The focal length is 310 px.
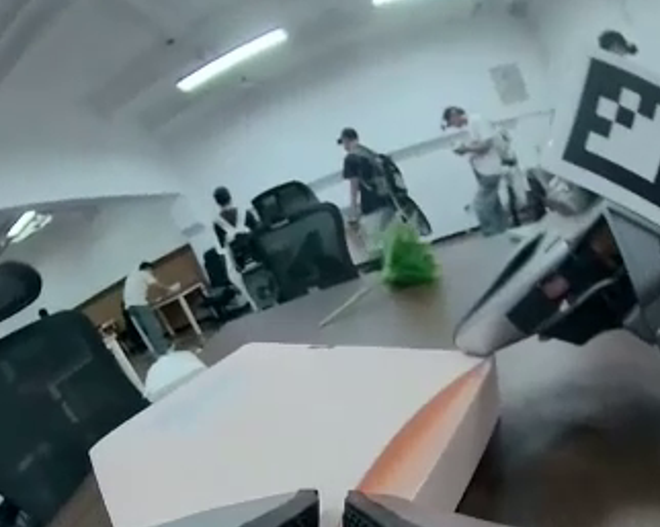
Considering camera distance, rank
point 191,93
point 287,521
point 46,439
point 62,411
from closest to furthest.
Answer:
point 287,521 → point 46,439 → point 62,411 → point 191,93

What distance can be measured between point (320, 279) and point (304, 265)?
11.3 cm

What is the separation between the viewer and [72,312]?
68.2cm

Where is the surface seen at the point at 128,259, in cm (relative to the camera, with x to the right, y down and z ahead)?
(-339.4, -19.8, 477.5)

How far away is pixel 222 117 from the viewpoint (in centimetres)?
430.4

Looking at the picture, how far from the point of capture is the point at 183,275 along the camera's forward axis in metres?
4.945

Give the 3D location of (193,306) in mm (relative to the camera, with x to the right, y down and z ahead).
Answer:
(-2289, 660, 4929)

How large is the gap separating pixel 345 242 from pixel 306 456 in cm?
137.6

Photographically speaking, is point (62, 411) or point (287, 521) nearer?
point (287, 521)

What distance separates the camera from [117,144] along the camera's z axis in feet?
11.308

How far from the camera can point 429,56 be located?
4055mm

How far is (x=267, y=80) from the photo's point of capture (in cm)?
418.4

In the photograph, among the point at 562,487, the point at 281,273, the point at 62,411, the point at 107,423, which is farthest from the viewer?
the point at 281,273

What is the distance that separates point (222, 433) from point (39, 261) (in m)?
6.356

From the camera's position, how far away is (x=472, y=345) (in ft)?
0.638

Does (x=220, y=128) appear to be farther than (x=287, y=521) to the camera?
Yes

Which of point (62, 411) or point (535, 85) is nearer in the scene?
point (62, 411)

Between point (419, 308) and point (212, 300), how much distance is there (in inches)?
180.64

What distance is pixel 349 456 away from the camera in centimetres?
13.0

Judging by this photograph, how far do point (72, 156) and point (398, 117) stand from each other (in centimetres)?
396.4

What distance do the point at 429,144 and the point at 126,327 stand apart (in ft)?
18.637

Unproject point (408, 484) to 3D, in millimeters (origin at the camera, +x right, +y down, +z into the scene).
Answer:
(36, 94, 110)

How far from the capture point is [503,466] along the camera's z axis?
0.496 feet
